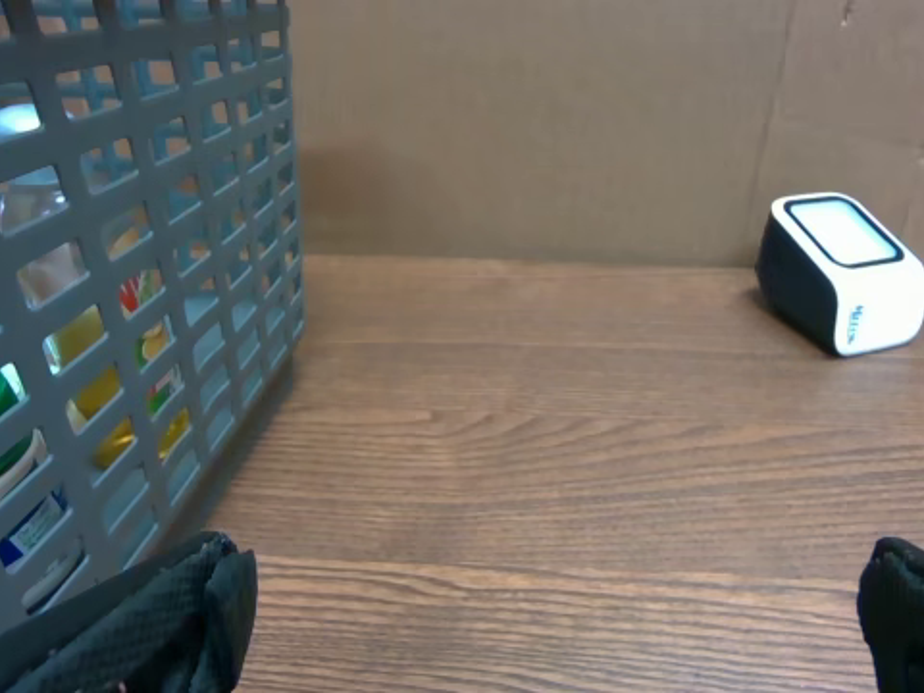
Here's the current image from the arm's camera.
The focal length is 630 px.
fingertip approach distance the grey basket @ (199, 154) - 19.4 cm
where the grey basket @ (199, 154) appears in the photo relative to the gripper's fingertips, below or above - above
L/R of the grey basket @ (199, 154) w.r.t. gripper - left
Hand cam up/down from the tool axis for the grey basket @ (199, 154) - up
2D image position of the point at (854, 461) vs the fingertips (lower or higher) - higher
